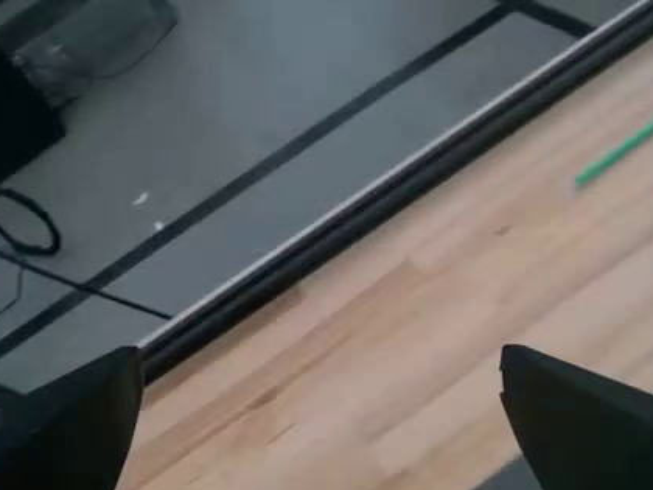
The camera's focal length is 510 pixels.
Q1. Tell me the sideways offset of the green straw relative to the end effector.
A1. 0.216 metres right

Q2. the depth at the green straw?
A2. 0.364 metres

